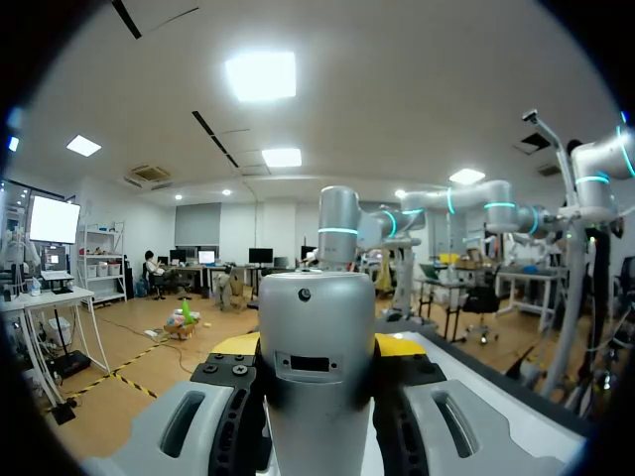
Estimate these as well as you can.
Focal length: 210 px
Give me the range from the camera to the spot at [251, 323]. I'd say 286.8 centimeters.
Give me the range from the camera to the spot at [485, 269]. I'd say 323.4 centimeters.
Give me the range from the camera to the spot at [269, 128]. I'd say 230.6 centimeters.
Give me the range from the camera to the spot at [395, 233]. I'd say 77.8 centimeters.
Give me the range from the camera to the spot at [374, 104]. I'd say 185.6 centimeters.
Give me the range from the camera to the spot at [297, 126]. I'd say 231.8 centimeters.
